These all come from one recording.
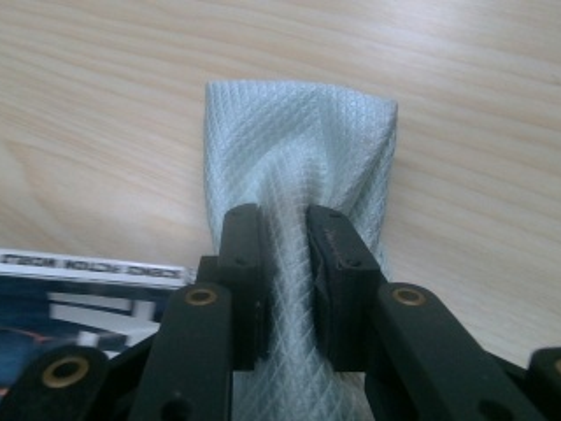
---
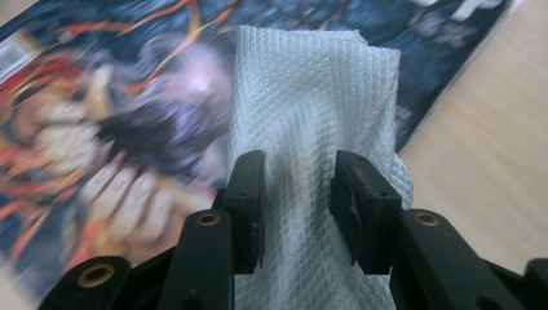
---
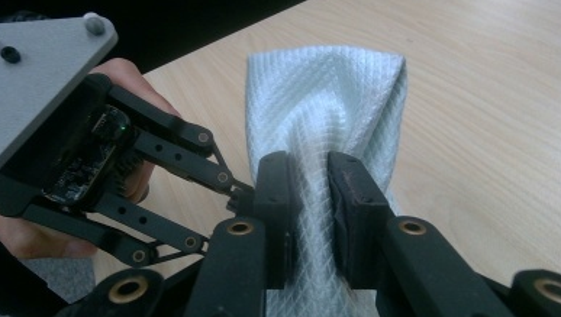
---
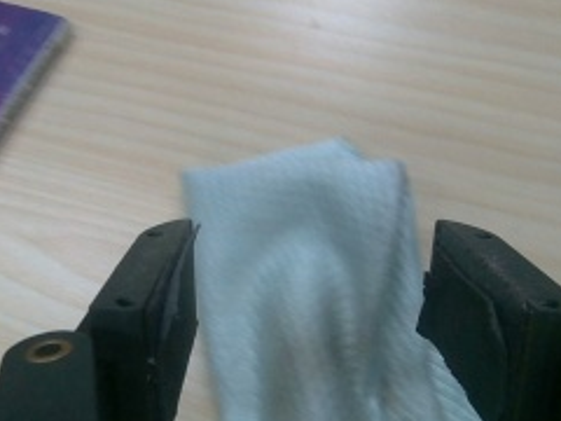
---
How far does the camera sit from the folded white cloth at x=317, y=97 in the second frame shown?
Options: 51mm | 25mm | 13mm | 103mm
103mm
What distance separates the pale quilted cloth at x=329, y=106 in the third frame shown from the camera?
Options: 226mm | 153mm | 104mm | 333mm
104mm
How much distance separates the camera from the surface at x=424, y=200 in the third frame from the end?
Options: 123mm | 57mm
123mm
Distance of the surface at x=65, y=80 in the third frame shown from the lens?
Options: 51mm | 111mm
111mm
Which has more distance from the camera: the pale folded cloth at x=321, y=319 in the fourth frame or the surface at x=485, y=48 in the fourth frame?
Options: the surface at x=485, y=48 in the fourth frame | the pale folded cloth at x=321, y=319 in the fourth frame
the surface at x=485, y=48 in the fourth frame
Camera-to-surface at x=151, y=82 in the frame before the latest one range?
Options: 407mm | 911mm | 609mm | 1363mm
407mm
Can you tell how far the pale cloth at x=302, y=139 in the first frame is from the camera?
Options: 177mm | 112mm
112mm
